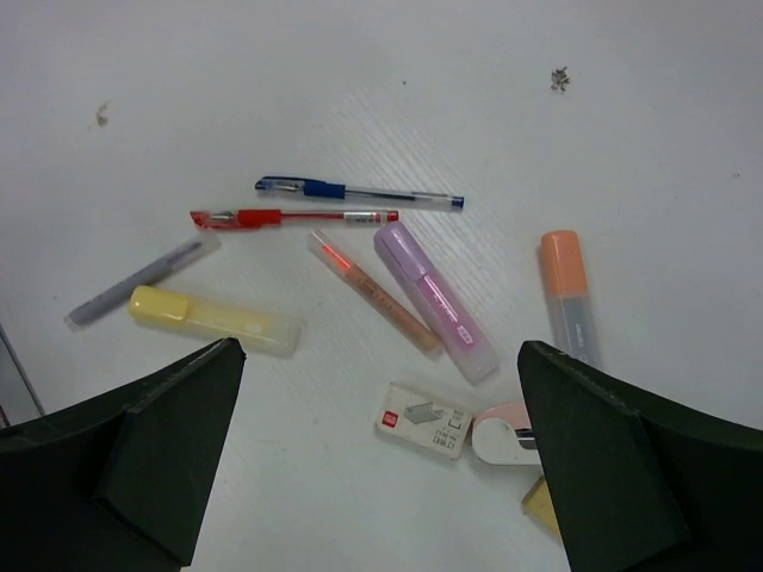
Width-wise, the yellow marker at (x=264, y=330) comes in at 2 cm.
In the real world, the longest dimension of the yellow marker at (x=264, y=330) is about 12 cm.
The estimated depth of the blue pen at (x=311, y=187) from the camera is 33 cm.
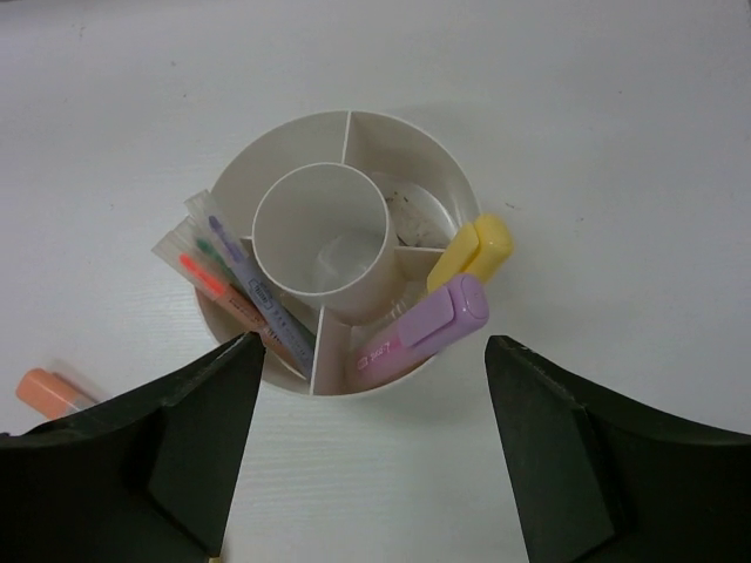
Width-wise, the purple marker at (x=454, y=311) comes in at 2 cm.
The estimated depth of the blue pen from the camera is 23 cm.
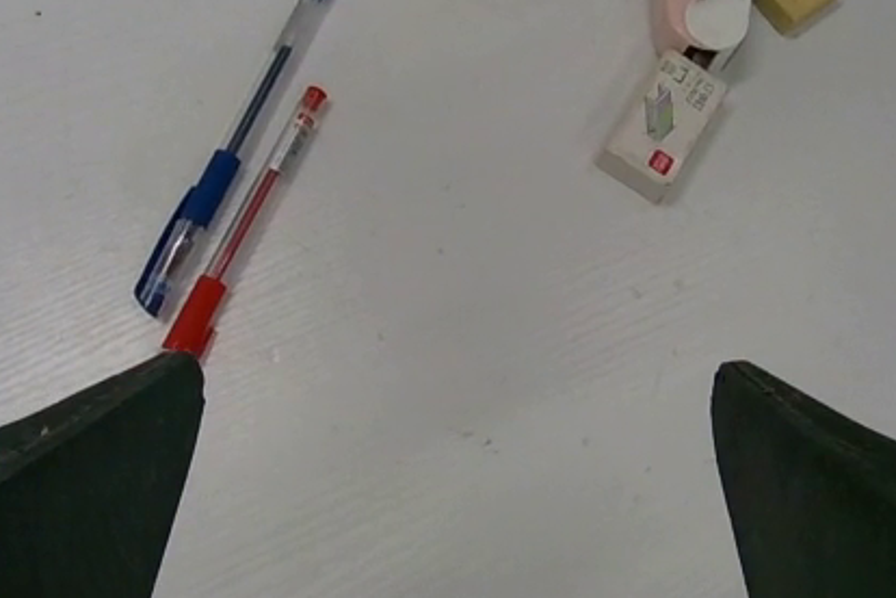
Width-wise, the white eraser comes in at 3 cm.
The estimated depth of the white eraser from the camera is 33 cm.
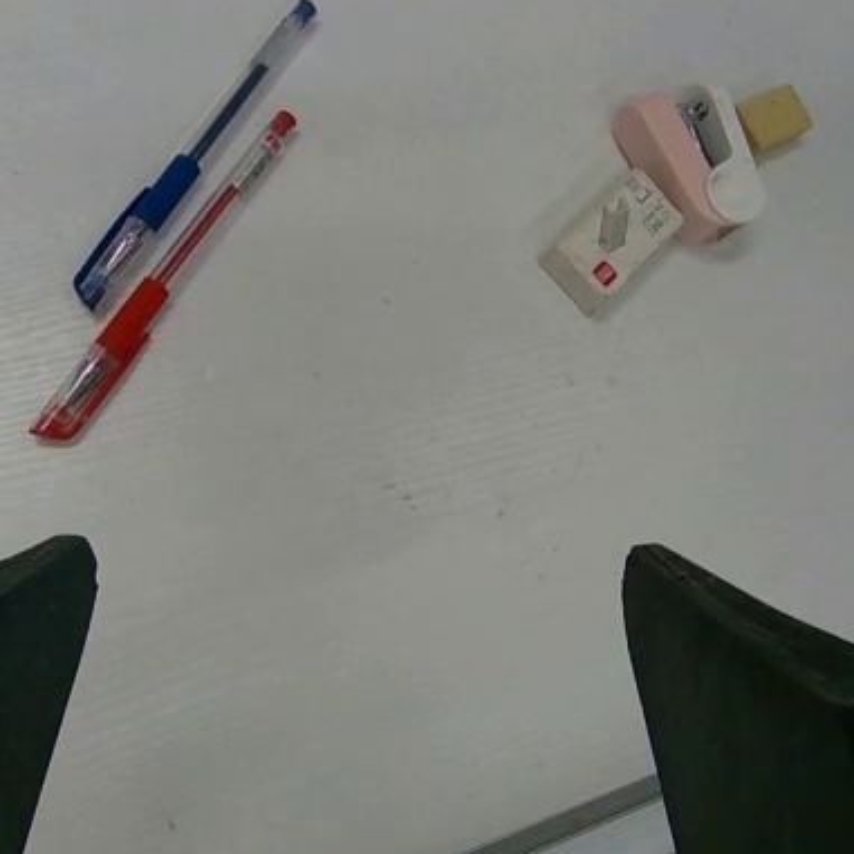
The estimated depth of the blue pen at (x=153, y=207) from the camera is 30 cm.
